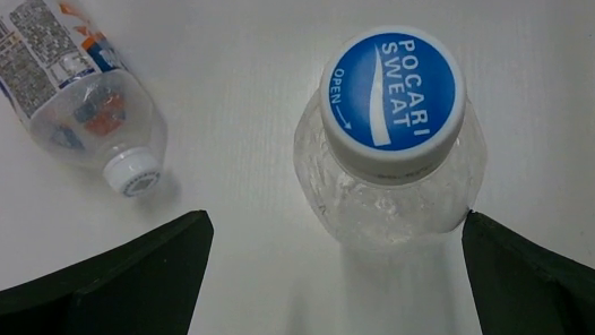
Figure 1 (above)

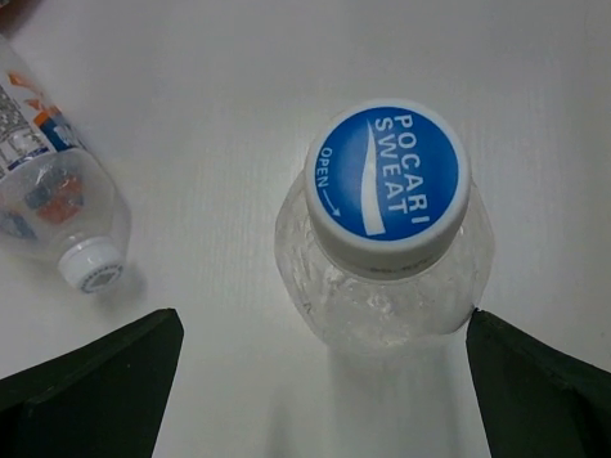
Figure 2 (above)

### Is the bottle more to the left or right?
left

